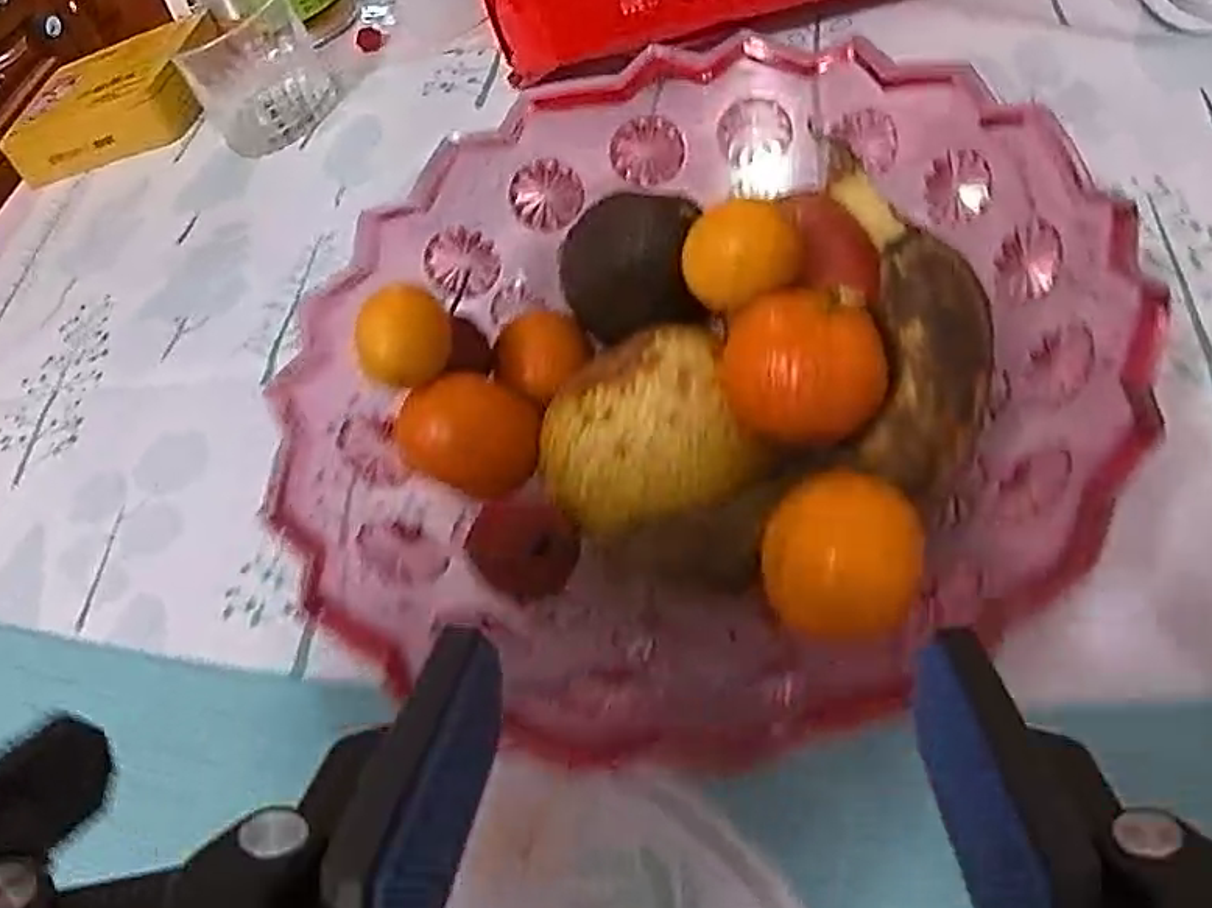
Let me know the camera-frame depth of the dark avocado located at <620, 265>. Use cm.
Depth: 29.6 cm.
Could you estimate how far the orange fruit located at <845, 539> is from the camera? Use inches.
Its depth is about 8.5 in.
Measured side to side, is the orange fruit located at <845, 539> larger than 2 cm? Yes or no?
Yes
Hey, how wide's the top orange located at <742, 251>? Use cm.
It measures about 3.4 cm.
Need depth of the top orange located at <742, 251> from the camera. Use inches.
About 10.4 in.
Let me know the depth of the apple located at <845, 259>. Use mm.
Its depth is about 284 mm.
